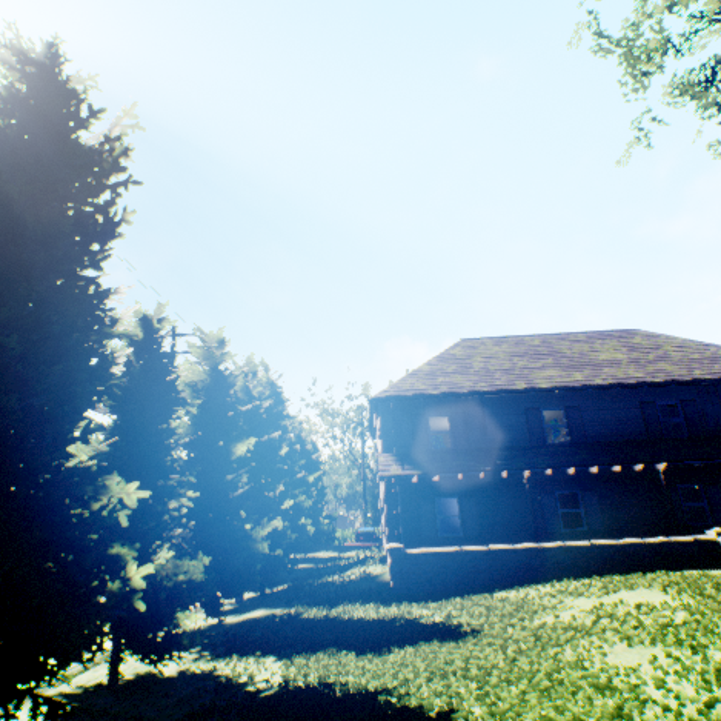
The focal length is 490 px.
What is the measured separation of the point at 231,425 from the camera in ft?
59.2

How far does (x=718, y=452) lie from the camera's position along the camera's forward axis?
20.3 meters

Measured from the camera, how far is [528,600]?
507 inches

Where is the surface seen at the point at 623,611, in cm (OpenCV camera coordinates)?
(545, 520, 1050)

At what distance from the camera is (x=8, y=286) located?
25.4 ft

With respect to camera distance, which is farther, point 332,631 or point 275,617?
point 275,617

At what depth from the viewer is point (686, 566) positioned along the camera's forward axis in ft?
50.3

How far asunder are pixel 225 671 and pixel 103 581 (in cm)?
574

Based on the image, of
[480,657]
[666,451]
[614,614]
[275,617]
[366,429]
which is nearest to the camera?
[480,657]

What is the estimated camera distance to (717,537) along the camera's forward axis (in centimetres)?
1553

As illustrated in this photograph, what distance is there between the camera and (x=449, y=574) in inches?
606

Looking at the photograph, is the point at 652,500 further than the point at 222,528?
Yes

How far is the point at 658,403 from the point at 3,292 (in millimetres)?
23746

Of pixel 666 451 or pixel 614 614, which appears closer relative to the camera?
pixel 614 614

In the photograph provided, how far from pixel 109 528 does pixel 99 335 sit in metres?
5.55

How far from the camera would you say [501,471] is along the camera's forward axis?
19.8 m

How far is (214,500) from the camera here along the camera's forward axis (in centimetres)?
1716

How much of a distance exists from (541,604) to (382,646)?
418cm

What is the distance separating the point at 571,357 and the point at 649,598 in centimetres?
1528

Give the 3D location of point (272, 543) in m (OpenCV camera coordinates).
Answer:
(-3.90, 8.10, 21.90)

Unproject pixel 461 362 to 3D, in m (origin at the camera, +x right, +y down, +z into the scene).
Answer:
(5.16, 0.07, 25.28)

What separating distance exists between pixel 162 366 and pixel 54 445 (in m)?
5.05

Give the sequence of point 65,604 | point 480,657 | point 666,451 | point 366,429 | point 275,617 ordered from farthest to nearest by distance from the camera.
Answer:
1. point 366,429
2. point 666,451
3. point 275,617
4. point 480,657
5. point 65,604
